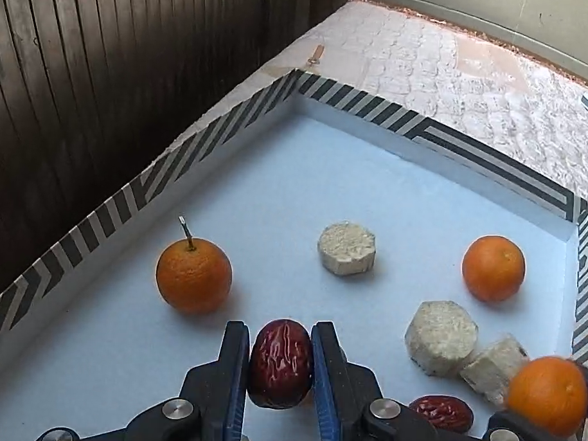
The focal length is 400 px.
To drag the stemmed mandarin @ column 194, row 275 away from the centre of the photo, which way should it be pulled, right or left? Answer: Left
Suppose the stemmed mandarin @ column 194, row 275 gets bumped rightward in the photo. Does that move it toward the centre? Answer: Yes
